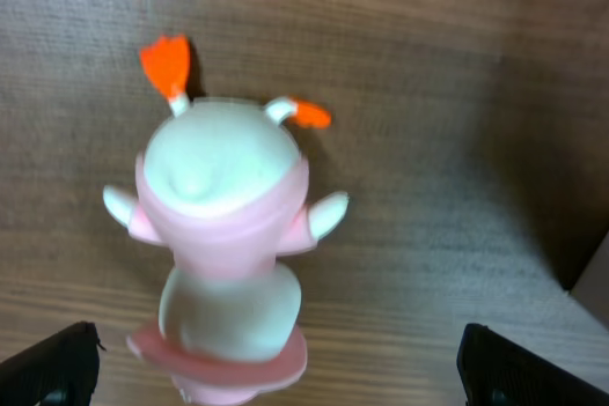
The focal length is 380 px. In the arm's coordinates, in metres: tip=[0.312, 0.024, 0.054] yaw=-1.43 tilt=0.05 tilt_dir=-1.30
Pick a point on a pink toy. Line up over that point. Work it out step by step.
Pink toy: pixel (219, 208)
Going straight down, the gripper lands at: (274, 270)
Gap right in the image ~ -0.015 m
Gap up in the image ~ 0.027 m
Image right, in the arm's axes = (cos(yaw), sin(yaw)) = (cos(-1.43), sin(-1.43)) = (0.140, -0.990)
Image up, in the arm's axes = (-sin(yaw), cos(yaw)) = (0.990, 0.140)
Move = gap right * image right + gap up * image up = -0.015 * (0.140, -0.990) + 0.027 * (0.990, 0.140) = (0.025, 0.019) m
Goal = tip + move = (0.312, 0.024) + (0.025, 0.019) = (0.337, 0.043) m
Length of the move = sqrt(0.025**2 + 0.019**2) = 0.031 m
Lined up to begin with (within 0.02 m)? 0.031 >= 0.02, so no
